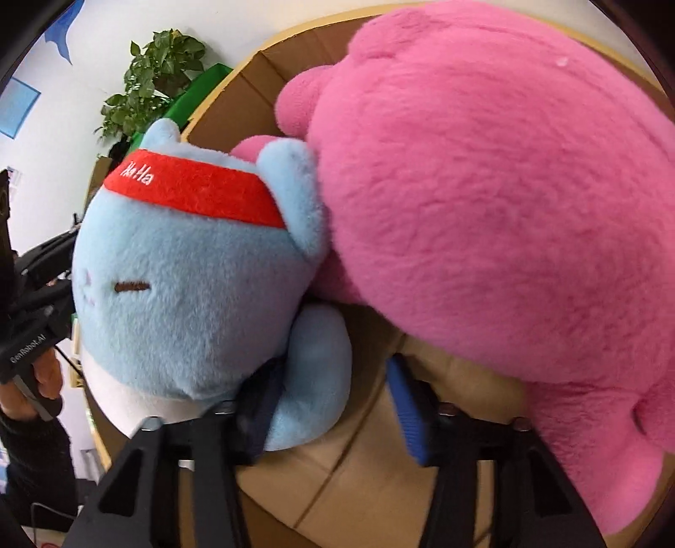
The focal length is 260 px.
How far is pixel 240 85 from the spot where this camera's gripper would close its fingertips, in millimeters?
200

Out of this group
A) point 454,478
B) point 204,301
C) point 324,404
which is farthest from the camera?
point 324,404

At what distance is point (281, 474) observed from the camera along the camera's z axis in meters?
0.127

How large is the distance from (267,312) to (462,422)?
2.91 inches

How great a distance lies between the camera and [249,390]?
3.40 inches

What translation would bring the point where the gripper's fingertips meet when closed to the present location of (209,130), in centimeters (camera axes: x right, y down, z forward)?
(-9.1, -14.8, 1.3)

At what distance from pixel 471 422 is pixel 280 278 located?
7.9 cm

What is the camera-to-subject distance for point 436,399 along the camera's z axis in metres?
0.084

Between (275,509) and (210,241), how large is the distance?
0.166 metres

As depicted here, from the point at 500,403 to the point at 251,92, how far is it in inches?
9.88

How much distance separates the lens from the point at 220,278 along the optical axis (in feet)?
0.228

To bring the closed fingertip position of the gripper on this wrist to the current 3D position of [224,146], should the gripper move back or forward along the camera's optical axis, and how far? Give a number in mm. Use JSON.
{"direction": "forward", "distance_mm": 28}

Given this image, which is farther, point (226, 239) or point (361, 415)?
point (361, 415)

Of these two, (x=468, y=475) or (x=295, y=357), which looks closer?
(x=468, y=475)

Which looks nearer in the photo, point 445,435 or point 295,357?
point 445,435

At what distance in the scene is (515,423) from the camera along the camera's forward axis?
6.4 centimetres

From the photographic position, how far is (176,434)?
64 millimetres

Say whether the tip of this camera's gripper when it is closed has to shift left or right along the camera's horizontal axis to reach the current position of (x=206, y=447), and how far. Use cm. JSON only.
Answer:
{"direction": "left", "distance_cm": 3.8}

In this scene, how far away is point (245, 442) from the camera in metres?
0.064

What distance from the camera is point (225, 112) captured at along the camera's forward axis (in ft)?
0.470

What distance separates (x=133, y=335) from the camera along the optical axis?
59 millimetres

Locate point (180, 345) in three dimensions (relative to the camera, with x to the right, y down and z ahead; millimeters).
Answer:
(-46, 16, 65)

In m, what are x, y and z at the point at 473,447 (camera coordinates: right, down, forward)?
(0.040, 0.046, 0.057)

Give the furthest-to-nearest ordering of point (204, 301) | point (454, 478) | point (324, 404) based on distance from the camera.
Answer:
point (324, 404), point (204, 301), point (454, 478)

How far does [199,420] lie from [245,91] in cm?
20.6

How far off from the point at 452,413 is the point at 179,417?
9.8 cm

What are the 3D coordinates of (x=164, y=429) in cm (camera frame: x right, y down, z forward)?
(-5.7, 4.7, 6.3)
